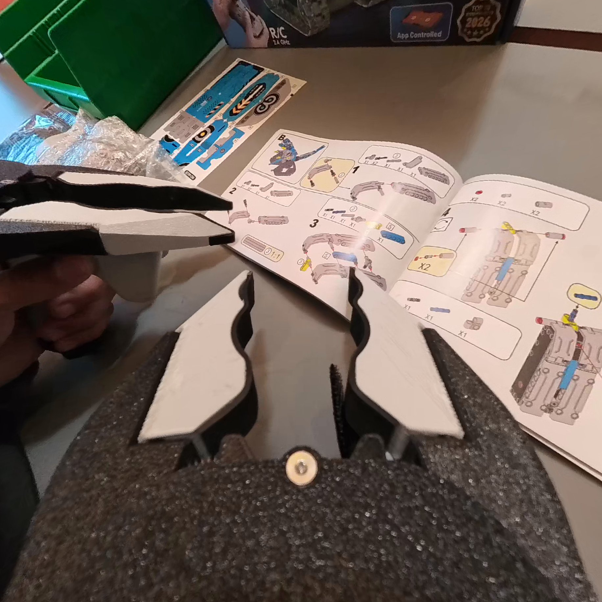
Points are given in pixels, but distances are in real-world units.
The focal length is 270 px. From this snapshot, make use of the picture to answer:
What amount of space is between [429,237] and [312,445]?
0.146 metres

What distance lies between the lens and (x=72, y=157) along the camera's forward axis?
0.251 meters

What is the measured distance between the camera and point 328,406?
0.513 feet

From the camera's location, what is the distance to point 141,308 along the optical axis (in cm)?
22.7

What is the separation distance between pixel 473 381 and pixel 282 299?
13.5 centimetres

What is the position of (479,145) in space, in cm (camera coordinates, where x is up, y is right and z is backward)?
(11.3, 13.1, -19.1)

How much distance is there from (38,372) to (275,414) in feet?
0.728

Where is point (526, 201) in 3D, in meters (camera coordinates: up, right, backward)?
(0.057, 0.129, -0.149)

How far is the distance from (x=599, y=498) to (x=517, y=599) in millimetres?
129

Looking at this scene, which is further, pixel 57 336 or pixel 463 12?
pixel 463 12

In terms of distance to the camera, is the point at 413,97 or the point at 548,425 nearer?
the point at 548,425

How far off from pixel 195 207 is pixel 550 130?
9.88 inches

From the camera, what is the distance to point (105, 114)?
304mm

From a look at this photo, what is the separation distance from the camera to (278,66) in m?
0.305

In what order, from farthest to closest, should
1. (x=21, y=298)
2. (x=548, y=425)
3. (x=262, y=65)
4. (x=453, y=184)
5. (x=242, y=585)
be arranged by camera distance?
(x=262, y=65), (x=453, y=184), (x=21, y=298), (x=548, y=425), (x=242, y=585)

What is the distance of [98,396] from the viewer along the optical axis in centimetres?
20.6

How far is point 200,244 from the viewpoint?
152 mm

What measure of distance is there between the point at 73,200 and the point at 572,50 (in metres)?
0.370

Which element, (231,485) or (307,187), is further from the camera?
(307,187)

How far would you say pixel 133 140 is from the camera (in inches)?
10.44

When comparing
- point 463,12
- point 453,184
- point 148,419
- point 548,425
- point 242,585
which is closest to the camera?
point 242,585

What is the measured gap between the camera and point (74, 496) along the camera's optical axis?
0.172ft

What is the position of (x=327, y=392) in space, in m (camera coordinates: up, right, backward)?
(-0.055, 0.016, -0.159)
